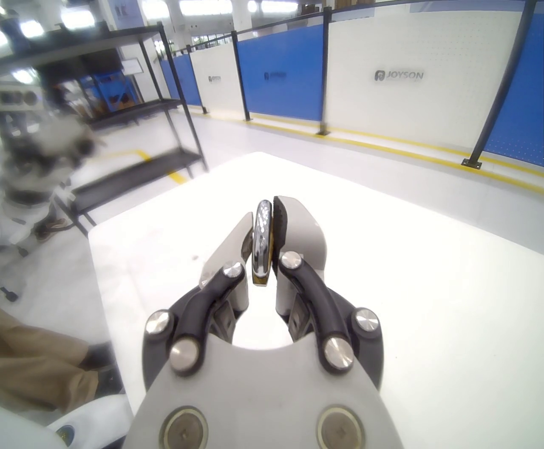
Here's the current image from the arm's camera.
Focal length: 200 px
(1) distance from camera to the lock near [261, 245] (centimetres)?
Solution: 10.9 cm
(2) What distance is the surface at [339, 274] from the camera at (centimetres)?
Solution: 33.6 cm
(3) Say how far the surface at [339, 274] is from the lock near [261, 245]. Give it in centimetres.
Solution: 27.0 cm
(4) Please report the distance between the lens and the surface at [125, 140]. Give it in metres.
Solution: 2.847 m
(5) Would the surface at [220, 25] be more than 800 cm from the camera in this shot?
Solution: No
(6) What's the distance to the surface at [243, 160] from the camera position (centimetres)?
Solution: 72.2 cm
